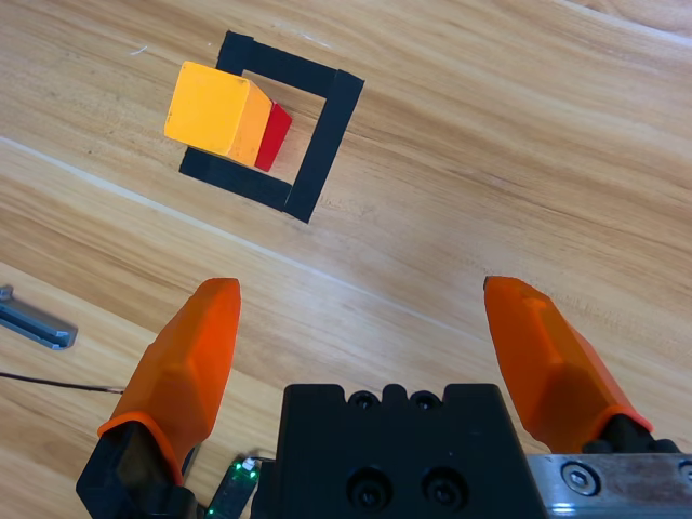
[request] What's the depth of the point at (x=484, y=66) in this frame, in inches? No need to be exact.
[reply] 11
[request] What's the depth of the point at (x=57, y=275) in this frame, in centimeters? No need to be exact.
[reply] 32
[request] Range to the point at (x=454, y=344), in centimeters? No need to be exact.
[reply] 29
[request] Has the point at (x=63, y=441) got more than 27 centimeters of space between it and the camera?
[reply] yep
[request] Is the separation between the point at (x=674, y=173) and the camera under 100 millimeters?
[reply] nope
